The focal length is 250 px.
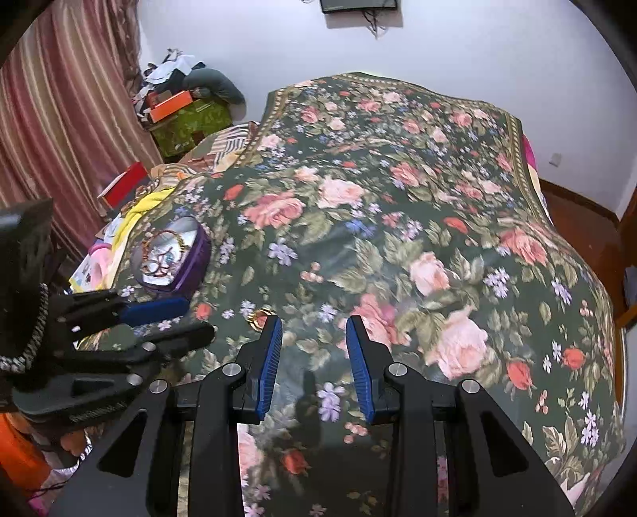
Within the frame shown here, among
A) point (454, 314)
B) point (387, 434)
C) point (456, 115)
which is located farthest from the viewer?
point (456, 115)

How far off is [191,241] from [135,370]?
0.171 meters

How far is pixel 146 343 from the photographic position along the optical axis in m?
0.109

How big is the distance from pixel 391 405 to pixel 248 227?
21.6 cm

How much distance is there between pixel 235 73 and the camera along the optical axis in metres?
1.227

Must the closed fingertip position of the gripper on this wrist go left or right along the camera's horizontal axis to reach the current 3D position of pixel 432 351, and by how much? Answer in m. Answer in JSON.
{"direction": "right", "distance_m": 0.078}

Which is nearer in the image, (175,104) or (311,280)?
(311,280)

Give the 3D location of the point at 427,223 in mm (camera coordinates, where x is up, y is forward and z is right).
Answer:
(35, 199, 103)

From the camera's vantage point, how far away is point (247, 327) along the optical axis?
20.1 centimetres

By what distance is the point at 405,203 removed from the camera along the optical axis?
0.246 metres

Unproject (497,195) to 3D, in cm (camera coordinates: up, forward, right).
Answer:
(13.3, 36.8, 36.8)

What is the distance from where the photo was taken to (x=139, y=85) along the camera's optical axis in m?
1.208

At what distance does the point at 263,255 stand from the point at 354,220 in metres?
0.088

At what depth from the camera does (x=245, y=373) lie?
74 mm

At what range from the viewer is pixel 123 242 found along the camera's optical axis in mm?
357

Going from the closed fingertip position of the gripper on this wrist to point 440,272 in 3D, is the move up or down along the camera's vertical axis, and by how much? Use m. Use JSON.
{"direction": "up", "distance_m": 0.029}

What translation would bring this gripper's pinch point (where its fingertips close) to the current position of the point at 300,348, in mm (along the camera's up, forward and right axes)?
(-30, 54, -9)

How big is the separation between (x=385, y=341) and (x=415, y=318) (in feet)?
0.091

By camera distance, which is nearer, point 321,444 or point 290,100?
point 321,444

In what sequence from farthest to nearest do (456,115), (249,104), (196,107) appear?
(249,104), (196,107), (456,115)

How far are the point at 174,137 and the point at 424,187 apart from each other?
1.622m

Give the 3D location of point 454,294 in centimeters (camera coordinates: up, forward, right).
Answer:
(-2.4, 16.2, 10.8)

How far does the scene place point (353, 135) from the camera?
0.493m

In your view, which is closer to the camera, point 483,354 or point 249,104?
point 483,354

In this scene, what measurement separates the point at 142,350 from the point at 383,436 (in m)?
0.141

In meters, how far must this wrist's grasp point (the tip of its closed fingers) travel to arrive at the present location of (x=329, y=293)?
0.073

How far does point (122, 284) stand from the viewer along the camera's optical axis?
251 millimetres
